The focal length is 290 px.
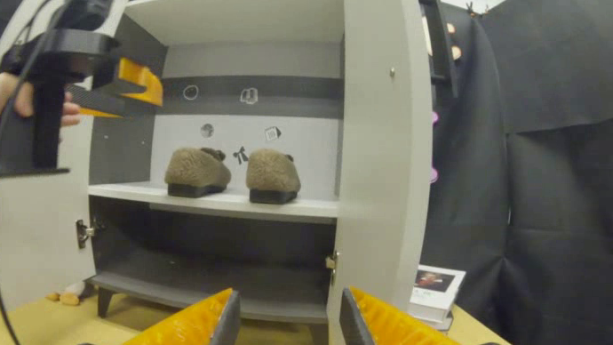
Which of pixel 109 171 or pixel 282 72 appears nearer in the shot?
pixel 109 171

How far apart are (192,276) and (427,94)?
0.531 m

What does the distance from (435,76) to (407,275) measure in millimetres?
170

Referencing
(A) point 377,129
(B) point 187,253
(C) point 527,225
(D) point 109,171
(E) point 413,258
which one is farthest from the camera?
(C) point 527,225

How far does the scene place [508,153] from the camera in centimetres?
92.1

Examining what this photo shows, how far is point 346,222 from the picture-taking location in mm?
336

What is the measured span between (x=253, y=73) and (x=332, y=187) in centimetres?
39.1

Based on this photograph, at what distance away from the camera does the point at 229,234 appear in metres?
0.659

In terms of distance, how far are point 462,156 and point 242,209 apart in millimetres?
879

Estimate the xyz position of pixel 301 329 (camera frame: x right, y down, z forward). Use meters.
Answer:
(-0.005, 0.371, 0.513)

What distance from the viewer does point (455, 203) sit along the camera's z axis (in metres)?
0.950

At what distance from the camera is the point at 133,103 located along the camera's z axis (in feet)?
1.898

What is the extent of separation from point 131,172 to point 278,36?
539 millimetres

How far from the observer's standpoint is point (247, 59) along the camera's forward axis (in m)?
0.697

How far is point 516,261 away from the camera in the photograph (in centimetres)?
85.1

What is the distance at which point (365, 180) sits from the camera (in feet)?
0.886

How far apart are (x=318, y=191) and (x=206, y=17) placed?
1.817ft

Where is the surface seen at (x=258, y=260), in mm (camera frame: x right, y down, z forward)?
(-112, 237, 645)

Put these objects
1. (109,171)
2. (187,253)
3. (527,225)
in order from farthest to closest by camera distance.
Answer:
1. (527,225)
2. (187,253)
3. (109,171)

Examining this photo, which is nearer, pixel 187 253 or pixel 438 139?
pixel 187 253

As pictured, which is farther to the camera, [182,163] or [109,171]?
[109,171]

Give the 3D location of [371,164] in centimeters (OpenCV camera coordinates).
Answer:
(6.0, -0.9, 25.5)

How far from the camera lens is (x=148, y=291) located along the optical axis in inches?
15.61
